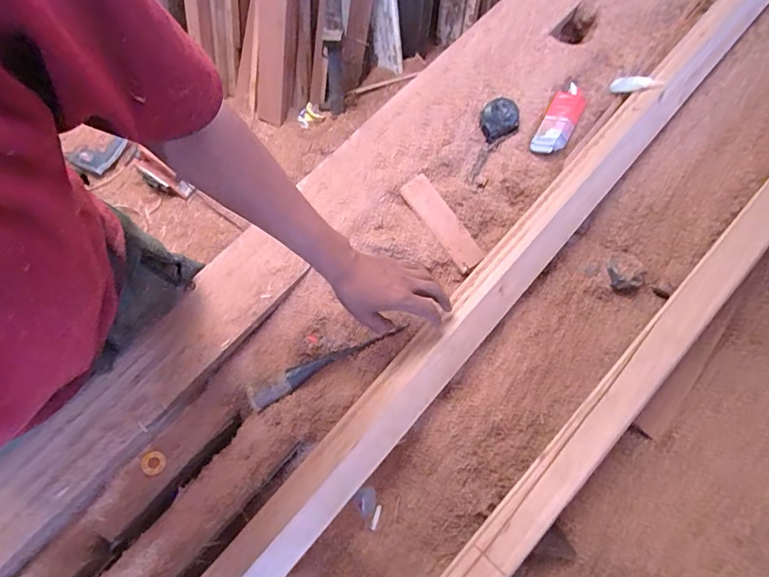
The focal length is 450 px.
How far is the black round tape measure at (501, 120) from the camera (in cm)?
75.6
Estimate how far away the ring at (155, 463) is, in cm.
65.0
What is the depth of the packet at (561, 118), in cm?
75.7
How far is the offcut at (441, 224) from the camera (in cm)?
71.1
